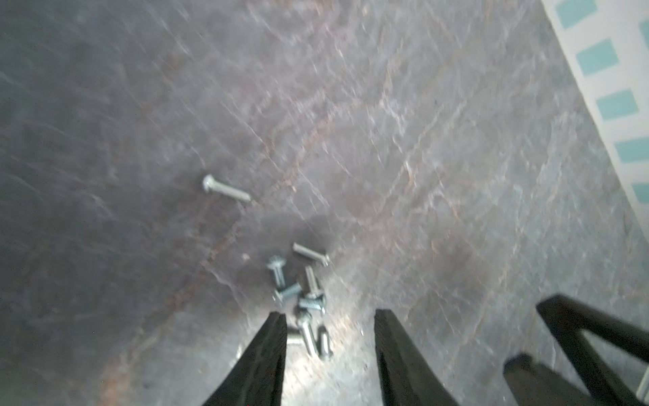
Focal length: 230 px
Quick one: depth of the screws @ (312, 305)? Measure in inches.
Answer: 5.2 in.
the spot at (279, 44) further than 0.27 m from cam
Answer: nope
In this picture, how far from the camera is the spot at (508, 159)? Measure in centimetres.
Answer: About 20.0 cm.
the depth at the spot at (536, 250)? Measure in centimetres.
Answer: Depth: 20.3 cm.
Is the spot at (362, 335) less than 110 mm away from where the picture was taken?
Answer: nope
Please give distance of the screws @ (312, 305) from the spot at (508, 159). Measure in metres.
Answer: I'd say 0.203 m.
